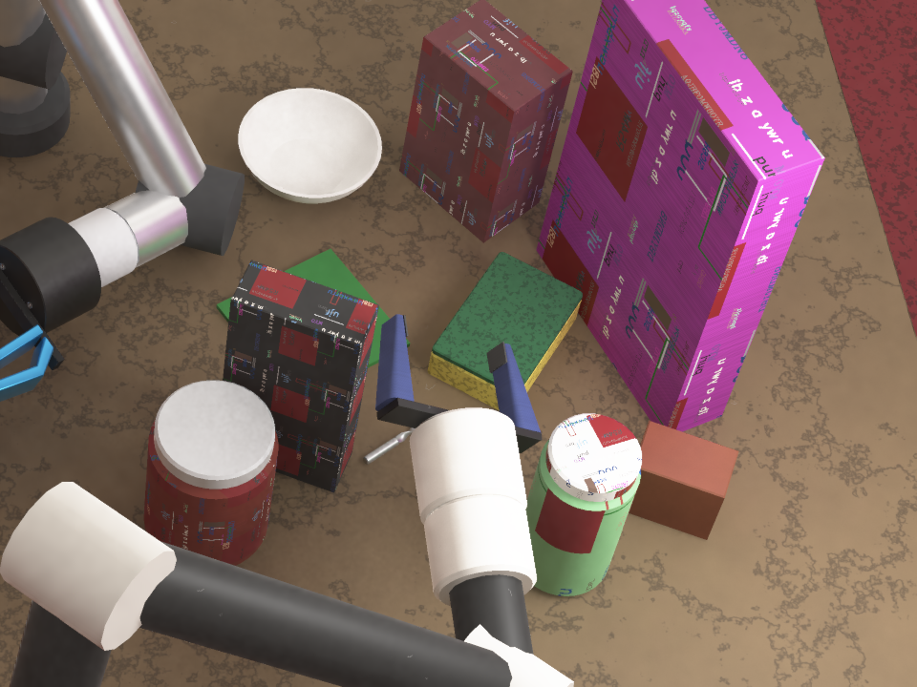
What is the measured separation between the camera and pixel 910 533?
1.784 m

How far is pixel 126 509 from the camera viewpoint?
1.705m

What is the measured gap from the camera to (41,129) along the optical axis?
6.090 feet

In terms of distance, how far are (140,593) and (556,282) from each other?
665 millimetres

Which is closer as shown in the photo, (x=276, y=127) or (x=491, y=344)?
(x=491, y=344)

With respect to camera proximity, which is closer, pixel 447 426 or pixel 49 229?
pixel 447 426

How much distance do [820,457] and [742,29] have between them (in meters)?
0.437

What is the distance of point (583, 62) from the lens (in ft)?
6.623

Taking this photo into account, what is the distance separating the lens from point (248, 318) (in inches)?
63.25

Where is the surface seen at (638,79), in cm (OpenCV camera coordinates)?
(12.4, -18.1, 165.8)

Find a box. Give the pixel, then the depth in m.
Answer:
[302, 365], 1.628 m

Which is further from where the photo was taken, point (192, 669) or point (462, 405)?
point (462, 405)

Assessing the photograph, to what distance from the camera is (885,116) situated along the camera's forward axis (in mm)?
3294

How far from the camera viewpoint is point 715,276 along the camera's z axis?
1650 millimetres

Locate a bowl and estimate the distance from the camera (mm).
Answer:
[309, 145], 1919 mm

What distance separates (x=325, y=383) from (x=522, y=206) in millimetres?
329

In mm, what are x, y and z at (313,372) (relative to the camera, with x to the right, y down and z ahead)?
(-98, 20, 1630)

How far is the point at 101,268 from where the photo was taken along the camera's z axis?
173.4 cm

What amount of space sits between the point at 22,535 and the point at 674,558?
2.103 feet
